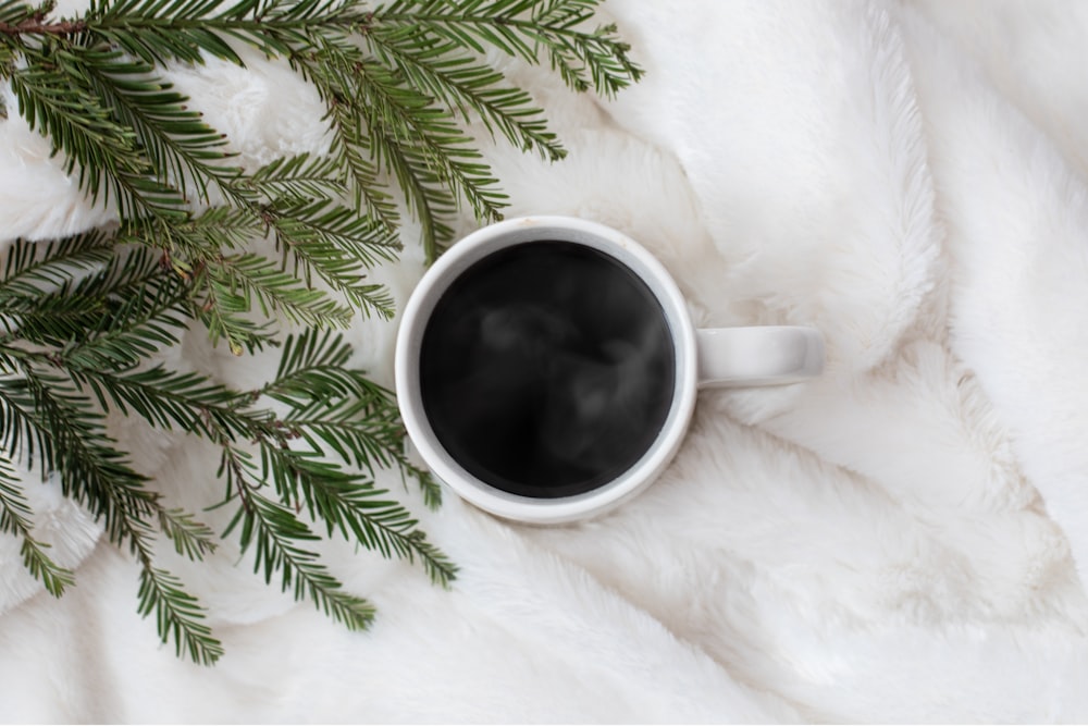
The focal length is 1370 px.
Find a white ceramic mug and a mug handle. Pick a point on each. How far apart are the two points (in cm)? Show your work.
White ceramic mug: pixel (685, 373), depth ≈ 37.3 cm
Mug handle: pixel (758, 355), depth ≈ 36.7 cm
Difference in the image plane ≈ 2.0 cm
Depth difference = 37.3 − 36.7 = 0.6 cm
Distance = √(difference in the image plane² + depth difference²) = √(2.0² + 0.6²) = 2.1 cm
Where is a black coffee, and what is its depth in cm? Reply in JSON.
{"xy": [546, 368], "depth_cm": 41.4}
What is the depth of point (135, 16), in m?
0.349
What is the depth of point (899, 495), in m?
0.435
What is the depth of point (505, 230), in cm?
38.8
